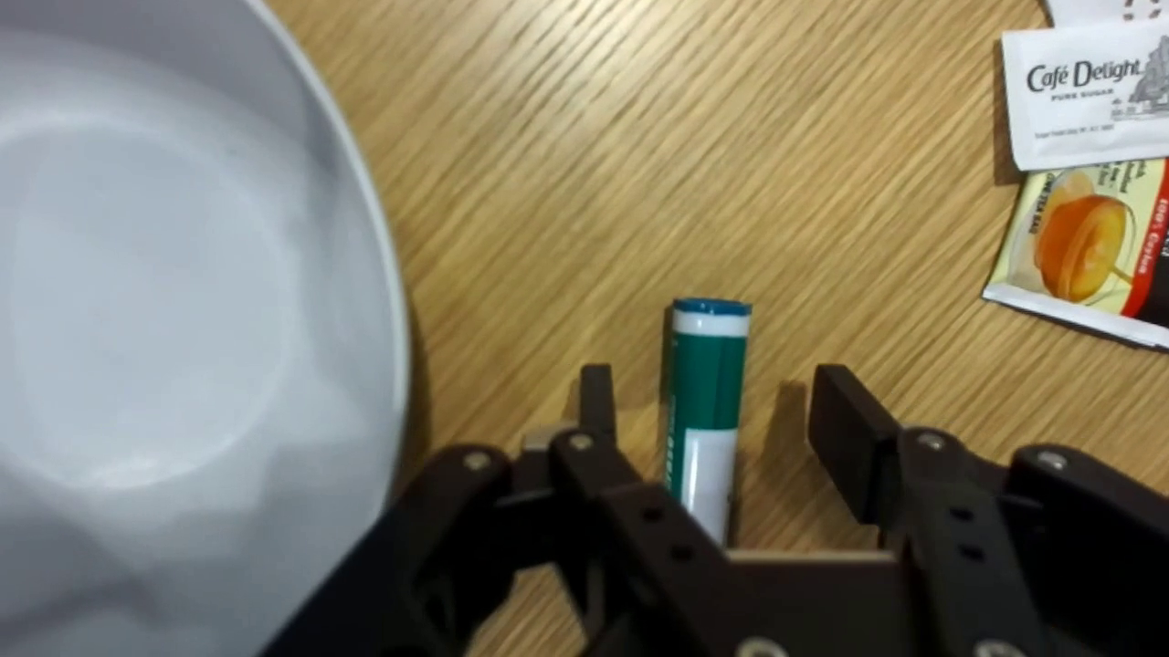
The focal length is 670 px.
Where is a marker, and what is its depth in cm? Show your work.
Location: (712, 320)
Edge pixels: (668, 416), (738, 423)
Span in pixels = √((738 - 668)² + (423 - 416)²) = 70 px
Real span ≈ 1.7 cm
Distance = focal length · real span / span in pixels = 670 · 1.7 / 70 = 16.3 cm
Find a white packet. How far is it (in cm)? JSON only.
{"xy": [1085, 74], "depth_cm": 17.7}
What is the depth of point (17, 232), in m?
0.15
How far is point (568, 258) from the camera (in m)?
0.17
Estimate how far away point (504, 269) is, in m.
0.17
